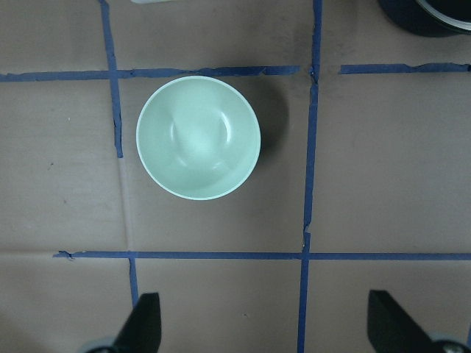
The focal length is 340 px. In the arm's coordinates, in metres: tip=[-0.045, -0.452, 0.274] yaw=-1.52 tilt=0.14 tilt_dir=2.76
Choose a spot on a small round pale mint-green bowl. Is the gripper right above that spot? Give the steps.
Small round pale mint-green bowl: pixel (199, 130)
Going straight down, the gripper lands at: (260, 174)
Gap right in the image ≈ -0.074 m
Gap up in the image ≈ 0.057 m
Image right, in the arm's axes = (cos(yaw), sin(yaw)) = (cos(-1.52), sin(-1.52)) = (0.051, -0.999)
Image up, in the arm's axes = (-sin(yaw), cos(yaw)) = (0.999, 0.051)
Move = gap right · image right + gap up · image up = -0.074 · (0.051, -0.999) + 0.057 · (0.999, 0.051) = (0.053, 0.077) m
New position = tip + move = (-0.045, -0.452) + (0.053, 0.077) = (0.008, -0.375) m
Distance to move = √(0.053² + 0.077²) = 0.093 m
Lined up (within 0.02 m)? 0.093 ≥ 0.02, so no
